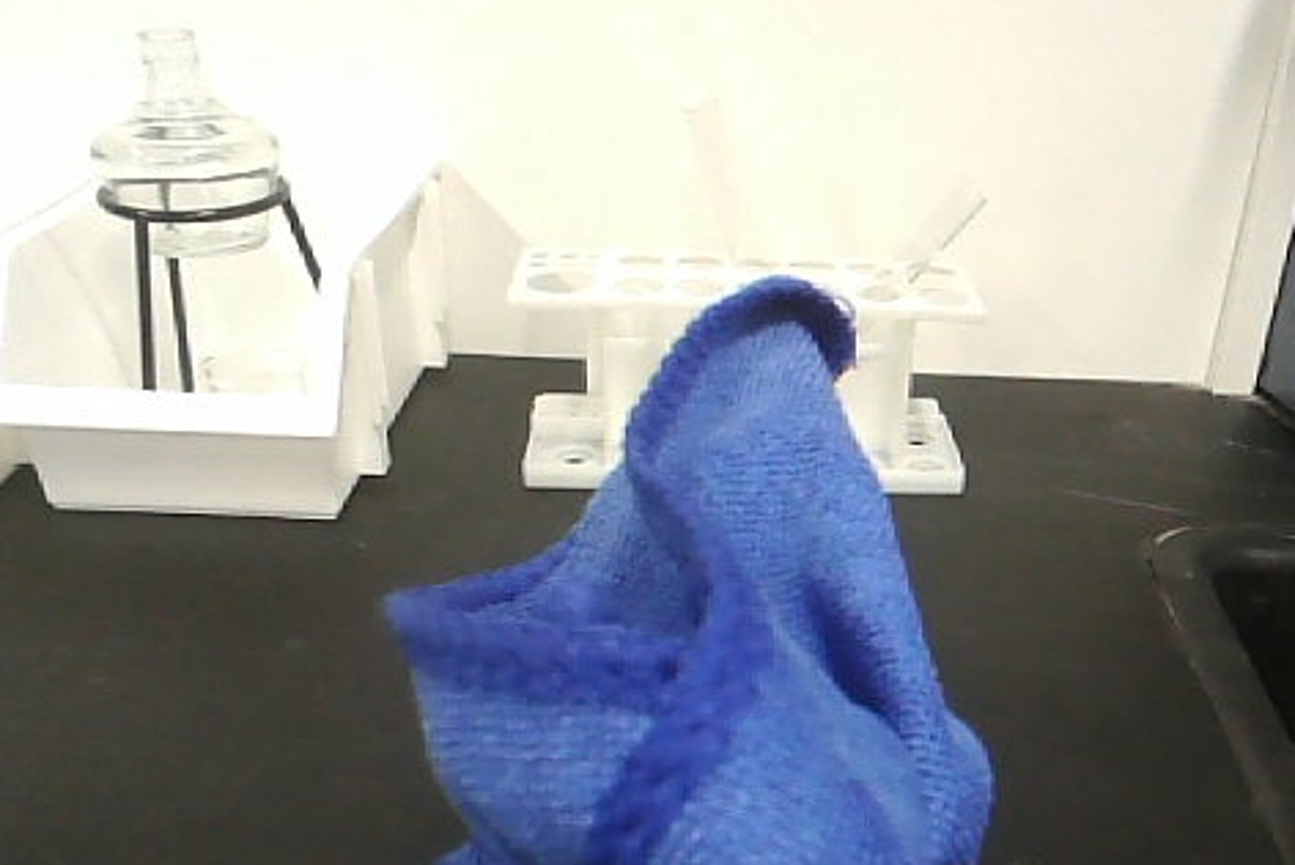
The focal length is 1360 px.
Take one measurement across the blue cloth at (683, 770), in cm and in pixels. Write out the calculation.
True size ~ 5.0 cm
Opposite edges: (421, 712), (980, 837)
Size in pixels = sqrt((980 - 421)**2 + (837 - 712)**2) = 573 px
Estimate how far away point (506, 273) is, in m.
0.790
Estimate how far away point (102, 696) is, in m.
0.512
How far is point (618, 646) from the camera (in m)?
0.104
